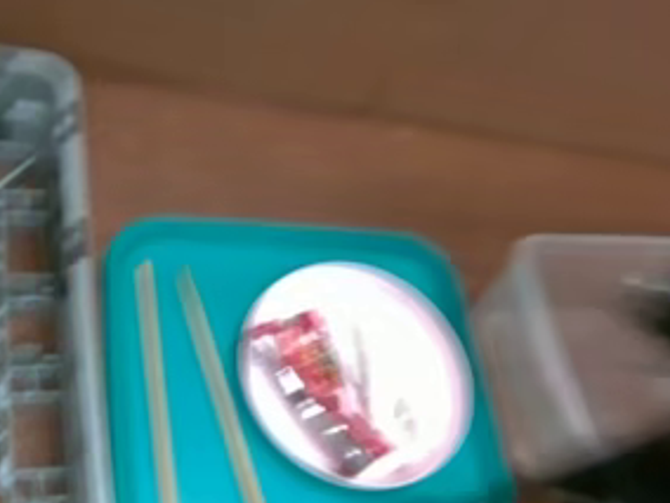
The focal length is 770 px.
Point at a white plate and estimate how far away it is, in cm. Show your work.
Pixel: (390, 329)
Edge pixels: (270, 290), (443, 464)
Size in the image = sqrt((443 - 270)^2 + (464 - 290)^2) = 245 px
True size ≈ 18.5 cm
Distance from the camera = focal length * true size / size in the image = 770 * 18.5 / 245 = 58.1 cm
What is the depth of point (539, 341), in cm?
56.6
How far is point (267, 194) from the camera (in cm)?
66.1
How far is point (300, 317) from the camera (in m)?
0.592
